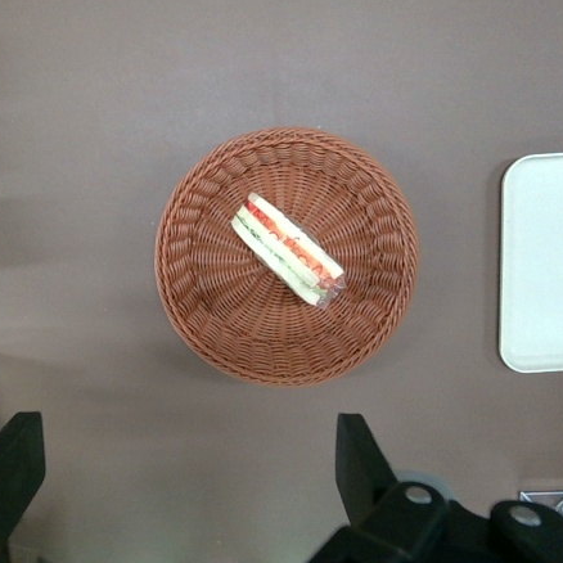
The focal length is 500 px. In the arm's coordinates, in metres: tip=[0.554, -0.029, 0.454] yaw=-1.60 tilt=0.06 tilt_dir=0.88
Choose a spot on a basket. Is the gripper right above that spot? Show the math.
Basket: at (234, 312)
Spot straight below the gripper: (236, 257)
Gap right in the image ≈ -0.002 m
Gap up in the image ≈ -0.068 m
Image right, in the arm's axes = (cos(yaw), sin(yaw)) = (cos(-1.60), sin(-1.60)) = (-0.029, -1.000)
Image up, in the arm's axes = (-sin(yaw), cos(yaw)) = (1.000, -0.029)
Move = gap right * image right + gap up * image up = -0.002 * (-0.029, -1.000) + (-0.068) * (1.000, -0.029) = (-0.068, 0.004) m
Target = tip + move = (0.554, -0.029) + (-0.068, 0.004) = (0.486, -0.025) m
Length of the move = sqrt((-0.068)^2 + 0.004^2) = 0.068 m
Lined up (within 0.02 m)? 0.068 >= 0.02, so no
